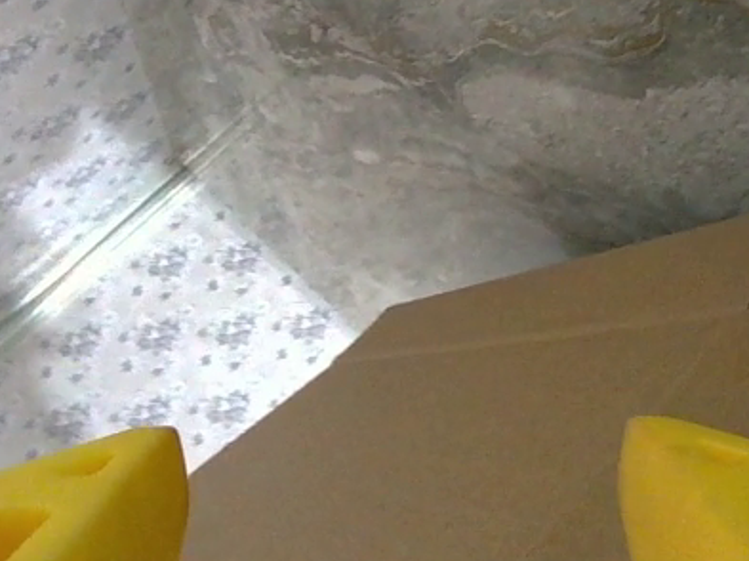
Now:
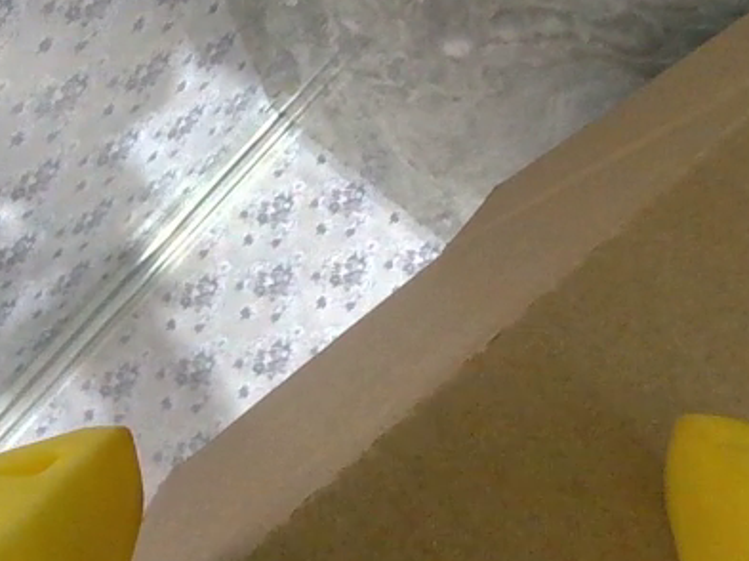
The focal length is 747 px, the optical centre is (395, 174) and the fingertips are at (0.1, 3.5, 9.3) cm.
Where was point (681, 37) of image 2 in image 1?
[562, 195]
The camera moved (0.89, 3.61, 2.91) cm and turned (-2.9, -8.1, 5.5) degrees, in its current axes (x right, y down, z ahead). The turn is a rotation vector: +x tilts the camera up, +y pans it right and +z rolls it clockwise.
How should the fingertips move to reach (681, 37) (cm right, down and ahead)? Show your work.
In image 1: (562, 195)
Lens distortion: small
With the camera's turn undone = (562, 195) rotated by (2.9, 8.1, -5.5) degrees = (677, 135)
Parallax in y = 135 - 37 = 98 px
Pixels from centre = 135 - 174 = -39 px
Depth = (focal length * move down - pixels from centre * move ahead) / parallax = (747 * 3.61 - (-39) * 2.91) / 98 = (2696.67 - (-113.49)) / 98 = 2810.16 / 98 = 28.7 cm
Right of the camera = (x - centre x) * depth / focal length = (681 - 395) * 28.7 / 747 = 11.0 cm
Down from the camera = (y - centre y) * depth / focal length = (37 - 174) * 28.7 / 747 = -5.3 cm
From the fingertips = (right, down, depth) - fingertips = (11.0, -5.3, 28.7) - (0.1, 3.5, 9.3) = (10.9, -8.8, 19.4) cm
Would closing now pinch that exact spot? no
